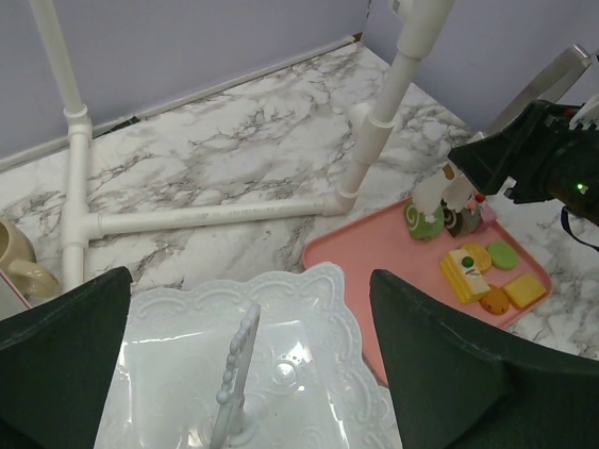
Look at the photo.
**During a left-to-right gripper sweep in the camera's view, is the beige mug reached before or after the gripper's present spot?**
before

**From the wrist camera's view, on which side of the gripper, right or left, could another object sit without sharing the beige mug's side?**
right

